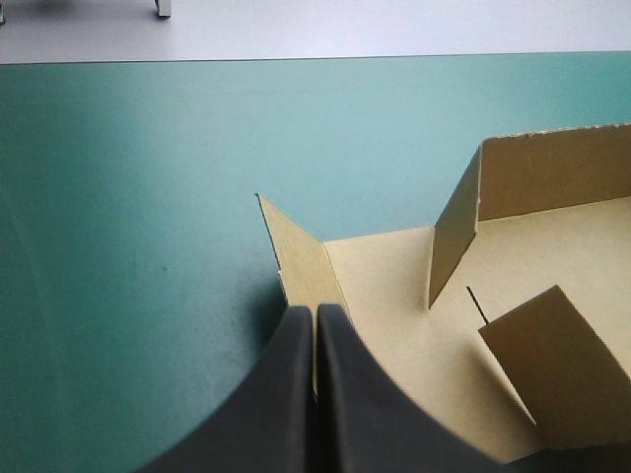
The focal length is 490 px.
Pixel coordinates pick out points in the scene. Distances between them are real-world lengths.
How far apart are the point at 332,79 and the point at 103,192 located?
267mm

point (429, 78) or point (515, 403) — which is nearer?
point (515, 403)

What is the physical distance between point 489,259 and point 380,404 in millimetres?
363

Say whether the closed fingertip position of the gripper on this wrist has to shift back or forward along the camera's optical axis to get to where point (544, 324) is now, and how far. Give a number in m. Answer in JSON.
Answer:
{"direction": "forward", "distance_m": 0.168}

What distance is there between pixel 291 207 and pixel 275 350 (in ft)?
1.058

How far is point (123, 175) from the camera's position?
403mm

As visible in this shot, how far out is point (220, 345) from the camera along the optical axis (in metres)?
0.331

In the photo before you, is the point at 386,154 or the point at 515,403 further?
the point at 386,154

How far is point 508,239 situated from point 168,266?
11.22 inches

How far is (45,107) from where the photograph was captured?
1.419ft

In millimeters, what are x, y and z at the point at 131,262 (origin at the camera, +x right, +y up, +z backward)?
(-131, -37, -357)

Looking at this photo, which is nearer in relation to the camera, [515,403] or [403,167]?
[515,403]

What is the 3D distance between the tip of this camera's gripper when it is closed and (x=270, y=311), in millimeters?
238

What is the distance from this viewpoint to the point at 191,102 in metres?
0.468

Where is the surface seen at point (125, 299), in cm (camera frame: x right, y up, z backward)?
(-12.9, -6.0, -34.0)

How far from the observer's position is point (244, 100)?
484mm

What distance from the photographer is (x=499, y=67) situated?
0.598 m

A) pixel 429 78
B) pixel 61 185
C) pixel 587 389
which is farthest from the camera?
pixel 429 78

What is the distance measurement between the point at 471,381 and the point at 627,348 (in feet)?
0.449

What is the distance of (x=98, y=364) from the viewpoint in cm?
31.1

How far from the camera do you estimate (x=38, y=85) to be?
0.447 m

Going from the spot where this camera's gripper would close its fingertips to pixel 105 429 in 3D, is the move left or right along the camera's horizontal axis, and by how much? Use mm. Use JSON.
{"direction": "left", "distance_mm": 123}

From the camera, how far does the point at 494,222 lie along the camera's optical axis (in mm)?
437

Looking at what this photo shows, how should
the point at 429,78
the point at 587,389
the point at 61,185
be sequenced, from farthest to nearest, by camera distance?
the point at 429,78 > the point at 61,185 > the point at 587,389

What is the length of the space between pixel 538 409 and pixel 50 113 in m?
0.444

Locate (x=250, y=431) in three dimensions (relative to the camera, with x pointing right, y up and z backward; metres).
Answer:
(-0.008, -0.030, -0.067)

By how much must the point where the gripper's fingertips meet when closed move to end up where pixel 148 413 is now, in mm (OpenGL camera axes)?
(-101, -91, -179)
